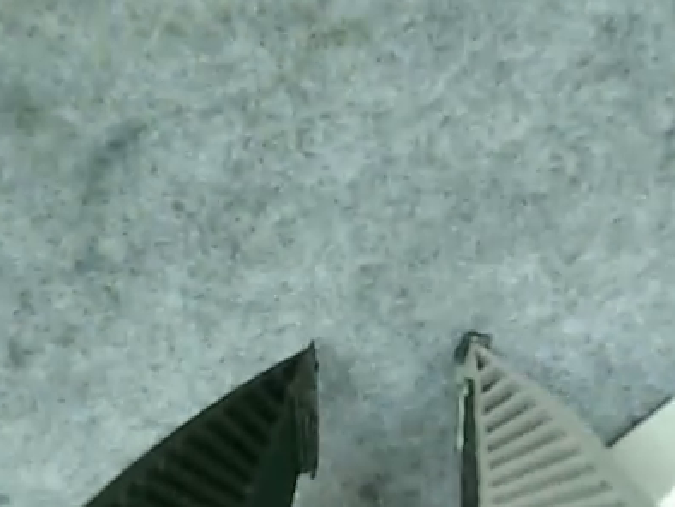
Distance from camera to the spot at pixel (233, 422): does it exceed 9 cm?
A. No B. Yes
B
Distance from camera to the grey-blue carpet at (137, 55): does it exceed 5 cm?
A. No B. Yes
B
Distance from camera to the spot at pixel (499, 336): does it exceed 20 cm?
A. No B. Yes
A
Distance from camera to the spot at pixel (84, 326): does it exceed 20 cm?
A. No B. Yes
A
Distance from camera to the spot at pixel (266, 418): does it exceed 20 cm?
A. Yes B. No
B
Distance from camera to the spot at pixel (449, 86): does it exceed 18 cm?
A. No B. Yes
A
